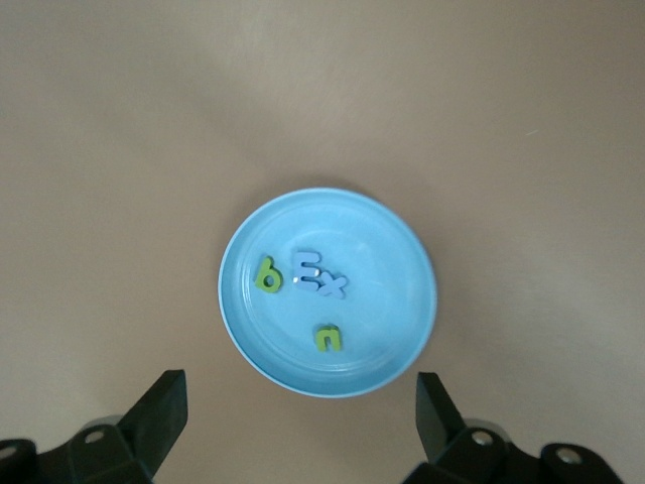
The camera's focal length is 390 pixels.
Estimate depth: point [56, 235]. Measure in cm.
40.7 cm.
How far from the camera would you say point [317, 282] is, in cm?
37.1 cm.
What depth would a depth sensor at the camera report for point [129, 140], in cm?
37.5 cm.
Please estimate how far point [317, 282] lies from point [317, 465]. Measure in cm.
21.1 cm.
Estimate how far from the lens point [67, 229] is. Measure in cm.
40.4 cm.
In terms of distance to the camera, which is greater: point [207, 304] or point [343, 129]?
Point [207, 304].
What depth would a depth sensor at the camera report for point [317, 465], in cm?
42.4 cm.
